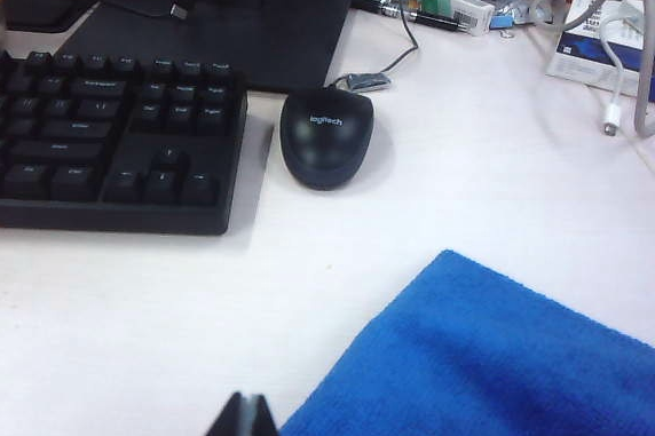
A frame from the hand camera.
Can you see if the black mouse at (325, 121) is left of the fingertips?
No

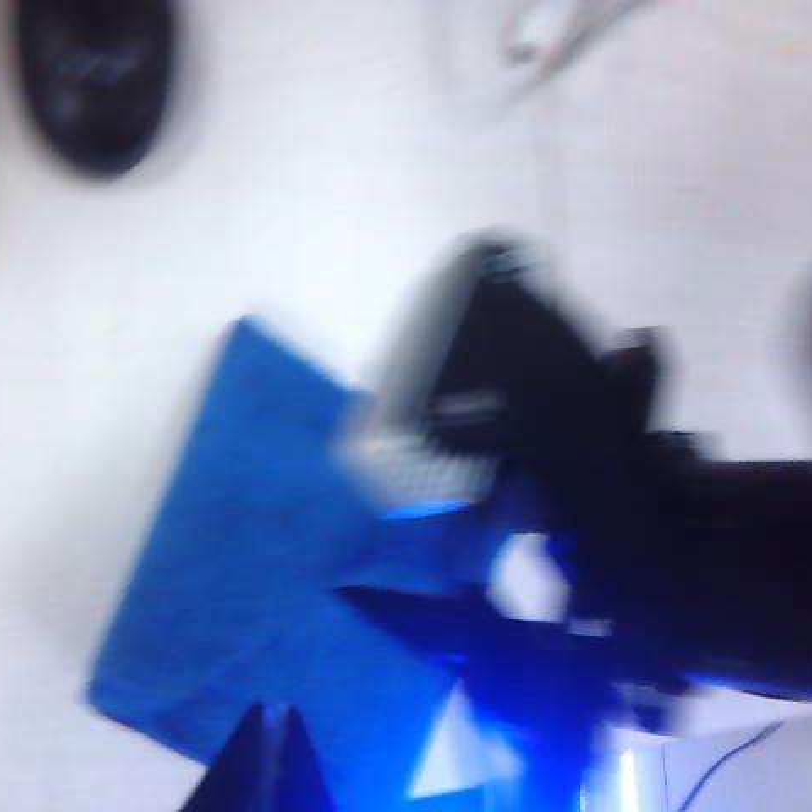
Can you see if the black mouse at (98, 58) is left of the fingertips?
Yes

